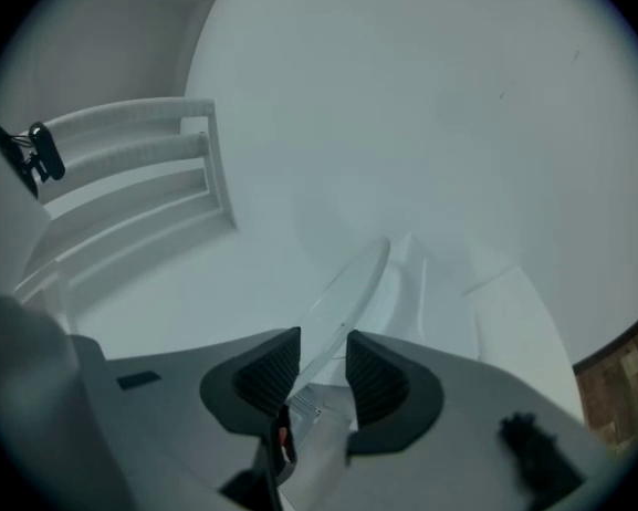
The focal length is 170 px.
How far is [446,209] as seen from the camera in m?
0.312

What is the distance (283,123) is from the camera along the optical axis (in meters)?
0.429

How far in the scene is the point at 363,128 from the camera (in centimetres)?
32.8

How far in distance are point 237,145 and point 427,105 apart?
68.9 centimetres

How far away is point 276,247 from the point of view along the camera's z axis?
0.720 m

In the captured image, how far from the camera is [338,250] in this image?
1.760 feet

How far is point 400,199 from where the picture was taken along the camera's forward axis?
1.189ft

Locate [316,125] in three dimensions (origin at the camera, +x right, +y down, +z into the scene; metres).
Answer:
(-0.008, -0.354, 0.382)

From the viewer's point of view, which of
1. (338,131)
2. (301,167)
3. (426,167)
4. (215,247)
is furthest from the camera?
(215,247)

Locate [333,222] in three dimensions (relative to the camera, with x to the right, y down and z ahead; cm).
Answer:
(4.4, -10.0, 50.1)

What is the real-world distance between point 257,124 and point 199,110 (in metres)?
0.390

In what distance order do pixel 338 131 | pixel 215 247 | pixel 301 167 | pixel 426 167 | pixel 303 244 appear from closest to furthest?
1. pixel 426 167
2. pixel 338 131
3. pixel 301 167
4. pixel 303 244
5. pixel 215 247

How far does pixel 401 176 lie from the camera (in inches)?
13.21

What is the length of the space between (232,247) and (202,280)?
230 mm

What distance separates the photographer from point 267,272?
0.843m

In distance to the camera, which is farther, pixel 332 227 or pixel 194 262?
pixel 194 262

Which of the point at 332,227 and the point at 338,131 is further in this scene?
the point at 332,227

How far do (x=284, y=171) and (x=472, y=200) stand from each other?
0.538m

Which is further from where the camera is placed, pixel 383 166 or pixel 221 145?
pixel 221 145

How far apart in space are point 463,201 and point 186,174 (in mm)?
1235

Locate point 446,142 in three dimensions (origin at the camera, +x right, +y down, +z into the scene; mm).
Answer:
(264, -233, 249)

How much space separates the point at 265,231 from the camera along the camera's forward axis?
716mm

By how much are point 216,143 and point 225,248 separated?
1.755 feet
